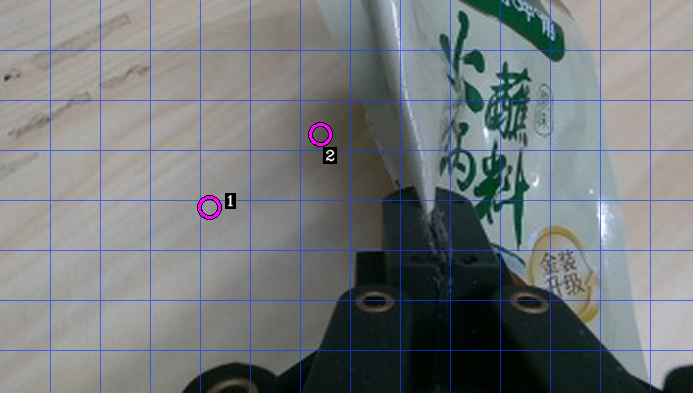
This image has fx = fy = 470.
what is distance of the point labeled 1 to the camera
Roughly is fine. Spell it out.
seven inches
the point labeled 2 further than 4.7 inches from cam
yes
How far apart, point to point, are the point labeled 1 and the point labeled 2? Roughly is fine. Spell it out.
two inches
